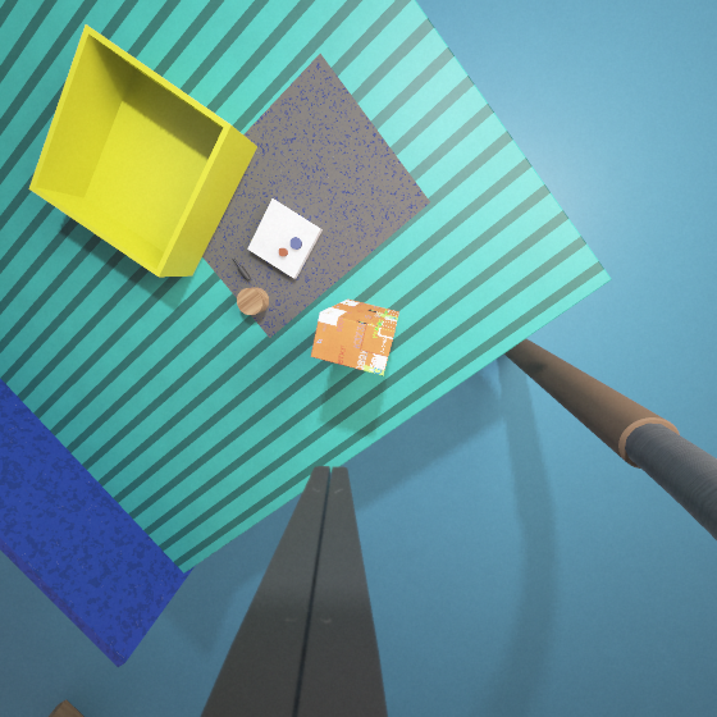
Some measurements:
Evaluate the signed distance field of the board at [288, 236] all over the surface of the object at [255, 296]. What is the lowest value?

5 cm

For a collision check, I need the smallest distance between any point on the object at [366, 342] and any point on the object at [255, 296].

13 cm

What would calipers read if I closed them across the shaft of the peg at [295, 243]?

2 cm

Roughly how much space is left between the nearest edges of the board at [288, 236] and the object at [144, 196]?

6 cm

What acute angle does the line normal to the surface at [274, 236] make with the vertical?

0 deg

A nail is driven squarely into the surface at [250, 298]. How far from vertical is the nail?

0 deg

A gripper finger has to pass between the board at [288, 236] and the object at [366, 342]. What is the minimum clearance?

9 cm

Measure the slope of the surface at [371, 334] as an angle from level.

1 deg

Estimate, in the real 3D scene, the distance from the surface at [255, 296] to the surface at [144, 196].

26 cm

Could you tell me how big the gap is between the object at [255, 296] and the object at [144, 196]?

10 cm

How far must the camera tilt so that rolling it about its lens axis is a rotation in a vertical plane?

75 deg

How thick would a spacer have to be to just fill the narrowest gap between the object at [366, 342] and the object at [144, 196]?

25 cm

